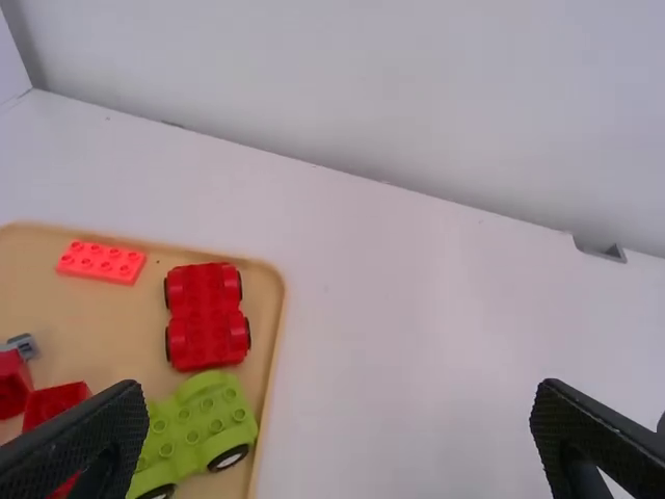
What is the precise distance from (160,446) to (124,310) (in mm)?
128

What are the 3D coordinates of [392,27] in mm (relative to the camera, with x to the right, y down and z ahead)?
(52, -234, 417)

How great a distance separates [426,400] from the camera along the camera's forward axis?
1.099 feet

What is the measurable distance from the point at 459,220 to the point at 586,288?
0.531ft

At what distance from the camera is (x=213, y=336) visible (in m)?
0.30

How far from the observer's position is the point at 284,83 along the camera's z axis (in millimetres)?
479

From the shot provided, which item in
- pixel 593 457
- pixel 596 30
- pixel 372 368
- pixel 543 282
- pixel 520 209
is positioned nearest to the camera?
pixel 593 457

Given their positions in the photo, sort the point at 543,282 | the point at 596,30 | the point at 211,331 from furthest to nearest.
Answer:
the point at 543,282, the point at 596,30, the point at 211,331

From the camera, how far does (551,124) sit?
456 mm

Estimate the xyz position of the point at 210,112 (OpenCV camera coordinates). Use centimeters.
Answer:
(-17.0, -18.2, 52.4)

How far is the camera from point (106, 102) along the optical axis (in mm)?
540

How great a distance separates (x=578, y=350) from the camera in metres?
0.40

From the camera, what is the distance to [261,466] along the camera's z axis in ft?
0.92

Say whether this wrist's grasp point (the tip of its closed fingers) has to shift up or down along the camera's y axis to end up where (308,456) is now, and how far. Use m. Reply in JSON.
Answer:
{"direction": "down", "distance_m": 0.112}

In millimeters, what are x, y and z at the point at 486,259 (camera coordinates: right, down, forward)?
(166, 7, 463)

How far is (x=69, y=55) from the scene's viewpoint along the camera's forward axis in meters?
0.50

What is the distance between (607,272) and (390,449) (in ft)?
1.18

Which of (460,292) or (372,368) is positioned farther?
(460,292)

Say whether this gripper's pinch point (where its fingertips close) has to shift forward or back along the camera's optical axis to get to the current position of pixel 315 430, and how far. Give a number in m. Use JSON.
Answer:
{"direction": "forward", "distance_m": 0.208}

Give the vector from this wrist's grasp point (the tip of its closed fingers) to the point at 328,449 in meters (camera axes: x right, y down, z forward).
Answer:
(-0.010, 0.109, 0.201)

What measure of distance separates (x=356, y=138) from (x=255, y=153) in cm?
13.0

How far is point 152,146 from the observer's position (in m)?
0.48

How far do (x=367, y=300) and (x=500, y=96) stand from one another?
0.27 metres

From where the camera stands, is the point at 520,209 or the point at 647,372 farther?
the point at 520,209

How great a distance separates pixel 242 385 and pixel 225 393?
0.03 metres

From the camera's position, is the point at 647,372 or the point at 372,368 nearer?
the point at 372,368

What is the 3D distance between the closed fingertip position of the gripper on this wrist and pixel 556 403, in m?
0.05
